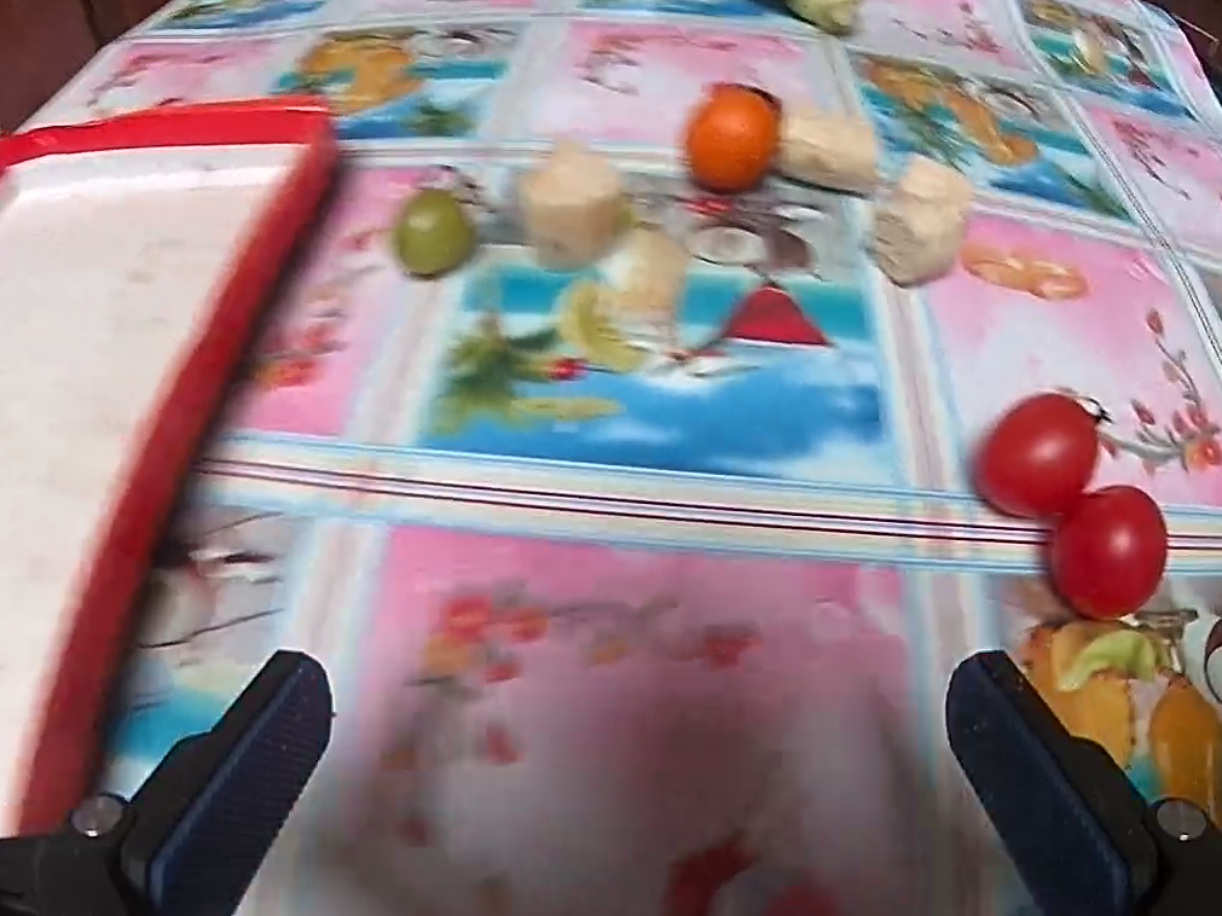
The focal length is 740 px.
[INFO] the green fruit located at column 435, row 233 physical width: 1.0 inches
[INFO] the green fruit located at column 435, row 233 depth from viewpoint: 8.1 inches
